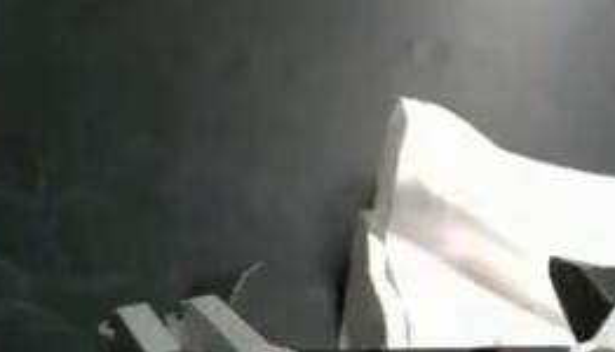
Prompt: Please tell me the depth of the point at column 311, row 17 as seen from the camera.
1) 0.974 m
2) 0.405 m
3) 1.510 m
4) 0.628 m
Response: 2)

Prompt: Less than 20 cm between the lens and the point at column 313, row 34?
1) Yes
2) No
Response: 2)

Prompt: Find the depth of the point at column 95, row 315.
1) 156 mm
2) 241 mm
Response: 2)

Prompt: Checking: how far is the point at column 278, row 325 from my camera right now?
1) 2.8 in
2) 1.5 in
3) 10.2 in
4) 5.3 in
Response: 3)

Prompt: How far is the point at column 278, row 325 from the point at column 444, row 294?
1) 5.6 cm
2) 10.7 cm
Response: 1)

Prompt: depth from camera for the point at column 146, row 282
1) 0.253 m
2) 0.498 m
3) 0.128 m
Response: 1)

